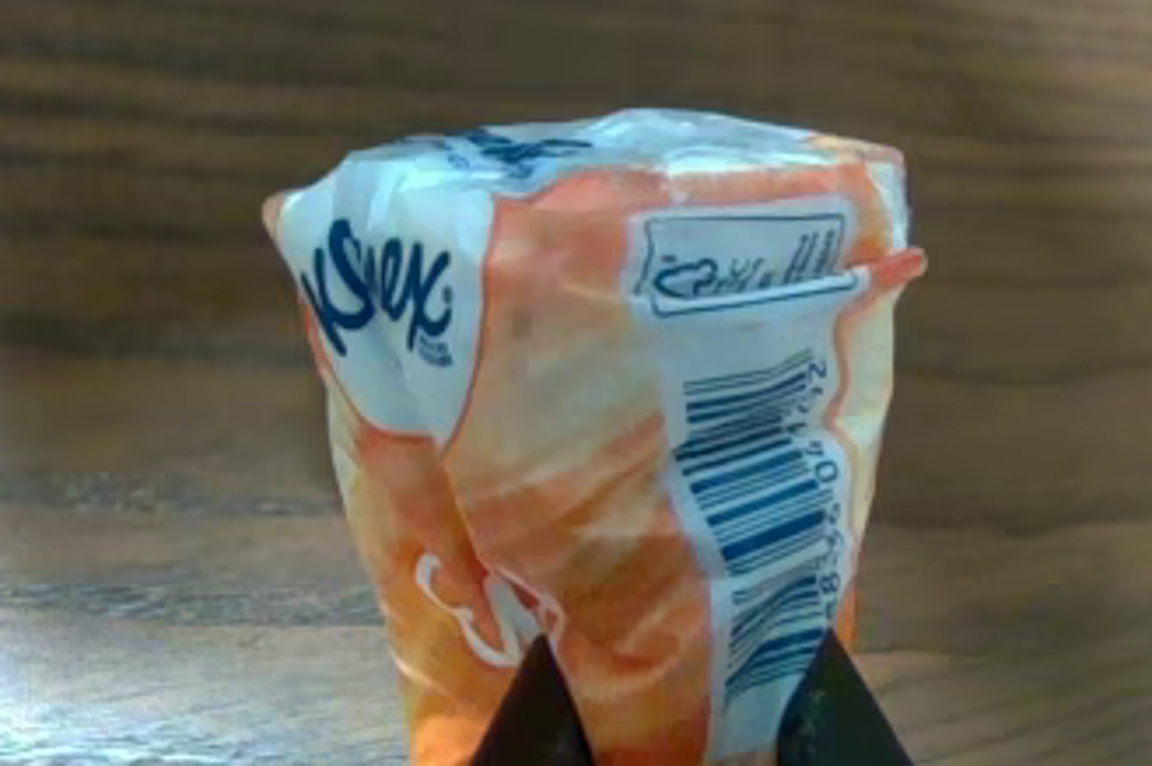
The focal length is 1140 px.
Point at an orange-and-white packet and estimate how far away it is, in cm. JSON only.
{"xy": [604, 288], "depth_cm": 7.8}
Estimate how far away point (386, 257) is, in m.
0.084
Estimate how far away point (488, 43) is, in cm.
15.5
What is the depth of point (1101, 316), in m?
0.206
